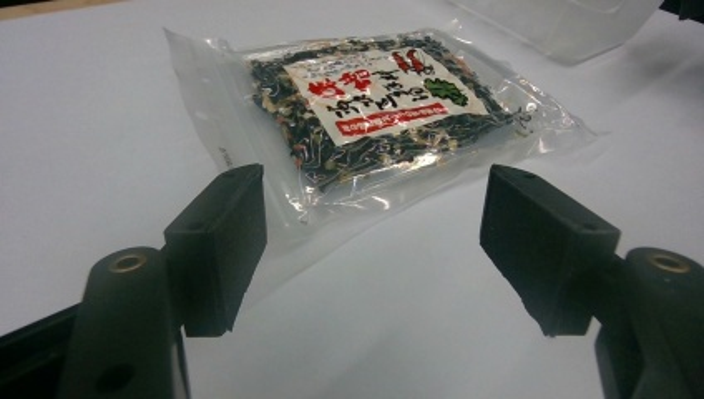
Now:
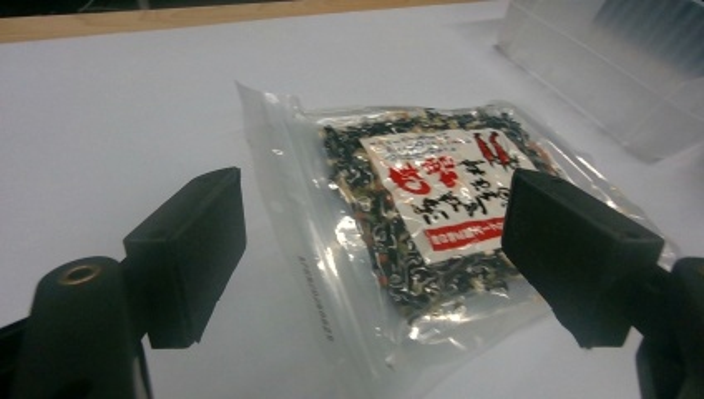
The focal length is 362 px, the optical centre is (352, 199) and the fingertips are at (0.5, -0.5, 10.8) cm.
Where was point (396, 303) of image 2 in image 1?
[308, 177]
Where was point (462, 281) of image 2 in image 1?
[370, 156]
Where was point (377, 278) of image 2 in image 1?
[293, 161]
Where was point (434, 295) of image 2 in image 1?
[342, 167]
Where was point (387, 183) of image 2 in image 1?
[306, 94]
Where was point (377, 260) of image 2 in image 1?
[294, 149]
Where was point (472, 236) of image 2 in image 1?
[381, 123]
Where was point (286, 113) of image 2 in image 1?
[214, 53]
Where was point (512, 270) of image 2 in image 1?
[418, 145]
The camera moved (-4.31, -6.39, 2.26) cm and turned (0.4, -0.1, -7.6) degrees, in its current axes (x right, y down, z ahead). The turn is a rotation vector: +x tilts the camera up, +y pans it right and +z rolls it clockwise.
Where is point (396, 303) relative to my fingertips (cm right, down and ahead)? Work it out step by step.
Match in image 1: (308, 177)
Lens distortion: small
Corrected for the turn = (308, 177) rotated by (-0.4, 0.1, 7.6) degrees = (312, 174)
Disparity in y = 174 - 303 = -129 px
Pixels from centre = 174 - 199 = -25 px
Depth = (focal length · move down - pixels from centre · move ahead) / disparity = (362 · (-6.39) - (-25) · 2.26) / (-129) = (-2313.18 - (-56.5)) / (-129) = -2256.68 / (-129) = 17.5 cm
Right of the camera = (x - centre x) · depth / focal length = (396 - 352) · 17.5 / 362 = 2.1 cm
Down from the camera = (y - centre y) · depth / focal length = (303 - 199) · 17.5 / 362 = 5.0 cm
Offset = (right, down, depth) - fingertips = (2.1, 5.0, 17.5) - (0.5, -0.5, 10.8) = (1.6, 5.5, 6.7) cm
Would closing now pinch that exact spot? no
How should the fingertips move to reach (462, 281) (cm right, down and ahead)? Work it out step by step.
Match in image 1: (370, 156)
Lens distortion: small
Corrected for the turn = (370, 156) rotated by (-0.4, 0.1, 7.6) degrees = (376, 161)
Disparity in y = 161 - 281 = -120 px
Pixels from centre = 161 - 199 = -38 px
Depth = (focal length · move down - pixels from centre · move ahead) / disparity = (362 · (-6.39) - (-38) · 2.26) / (-120) = (-2313.18 - (-85.88)) / (-120) = -2227.3 / (-120) = 18.6 cm
Right of the camera = (x - centre x) · depth / focal length = (462 - 352) · 18.6 / 362 = 5.7 cm
Down from the camera = (y - centre y) · depth / focal length = (281 - 199) · 18.6 / 362 = 4.2 cm
Offset = (right, down, depth) - fingertips = (5.7, 4.2, 18.6) - (0.5, -0.5, 10.8) = (5.2, 4.7, 7.8) cm
Would closing now pinch that exact spot? no
